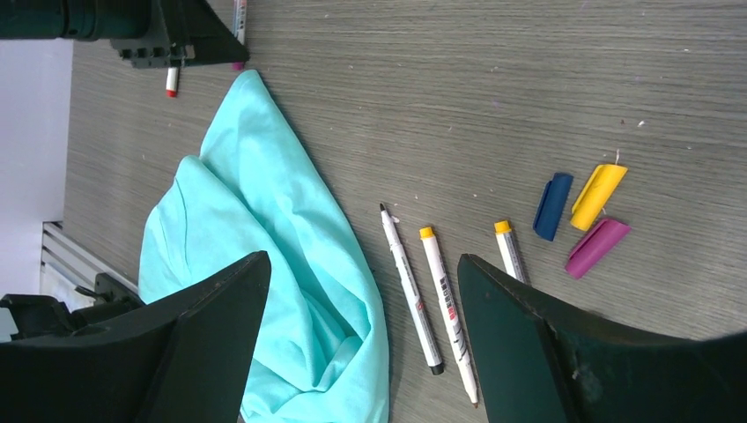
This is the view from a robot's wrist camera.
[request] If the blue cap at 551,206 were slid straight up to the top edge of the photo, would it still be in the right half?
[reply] yes
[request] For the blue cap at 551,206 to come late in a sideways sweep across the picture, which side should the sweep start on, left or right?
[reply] left
